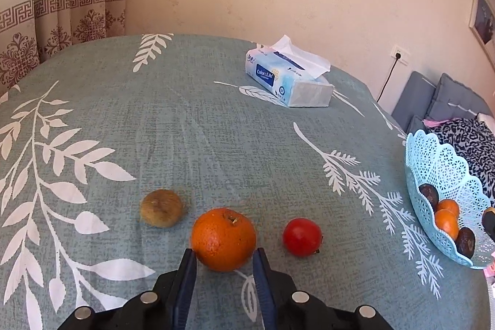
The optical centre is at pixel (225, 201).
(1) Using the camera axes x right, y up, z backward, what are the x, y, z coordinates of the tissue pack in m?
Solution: [0.084, 0.162, -0.259]
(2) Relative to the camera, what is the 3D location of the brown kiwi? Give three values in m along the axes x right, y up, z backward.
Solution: [-0.039, -0.006, -0.138]
